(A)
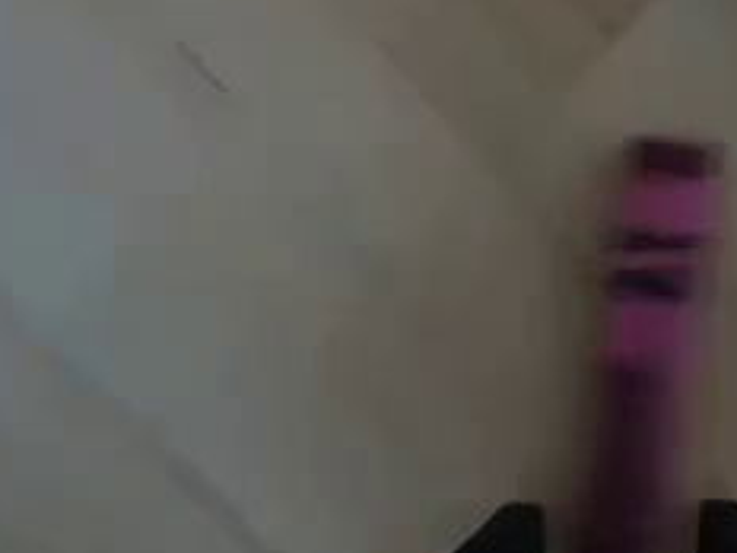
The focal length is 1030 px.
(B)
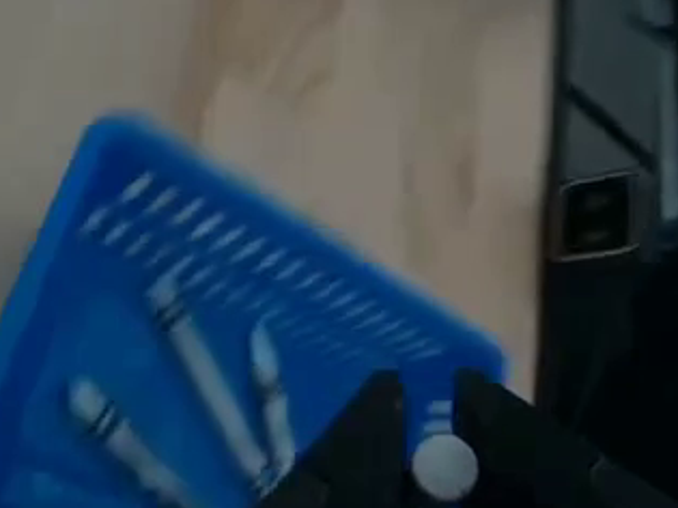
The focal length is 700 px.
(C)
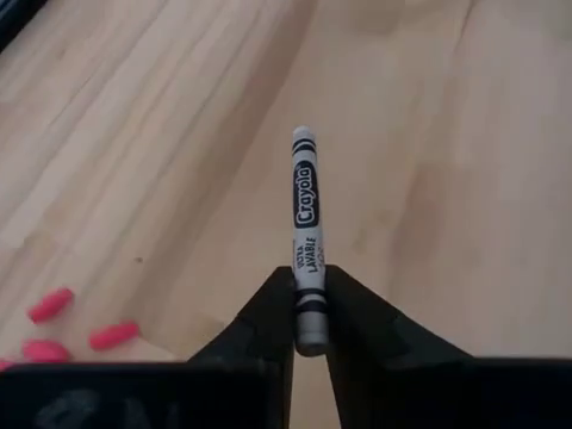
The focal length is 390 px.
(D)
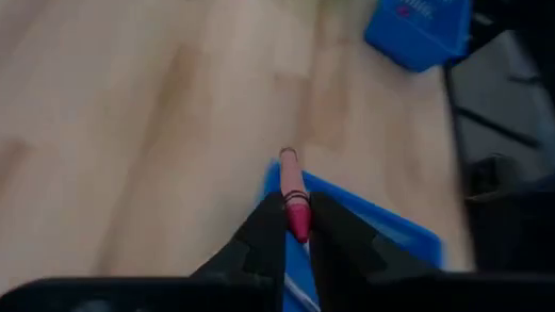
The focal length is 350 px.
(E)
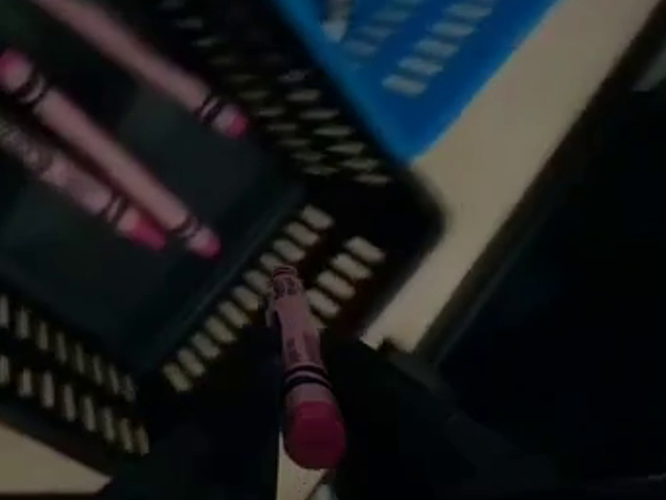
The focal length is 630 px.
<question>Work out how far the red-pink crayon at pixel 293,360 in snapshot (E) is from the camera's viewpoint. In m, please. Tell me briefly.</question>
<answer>0.095 m from the camera.</answer>
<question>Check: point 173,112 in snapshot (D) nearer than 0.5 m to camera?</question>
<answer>Yes.</answer>
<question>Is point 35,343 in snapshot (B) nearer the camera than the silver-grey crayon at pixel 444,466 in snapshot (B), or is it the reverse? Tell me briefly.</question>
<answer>The closer one is the silver-grey crayon at pixel 444,466 in snapshot (B).</answer>
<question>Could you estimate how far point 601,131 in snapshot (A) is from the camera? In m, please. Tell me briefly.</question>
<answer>Roughly 0.099 m.</answer>
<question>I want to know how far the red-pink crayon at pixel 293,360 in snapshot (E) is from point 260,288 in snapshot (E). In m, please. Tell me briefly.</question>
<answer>It comes to 0.111 m.</answer>
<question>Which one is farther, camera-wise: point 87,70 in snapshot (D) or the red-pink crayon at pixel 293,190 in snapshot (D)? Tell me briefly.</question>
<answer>It would be point 87,70 in snapshot (D).</answer>
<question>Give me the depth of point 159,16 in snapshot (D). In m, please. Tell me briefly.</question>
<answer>Maybe 0.320 m.</answer>
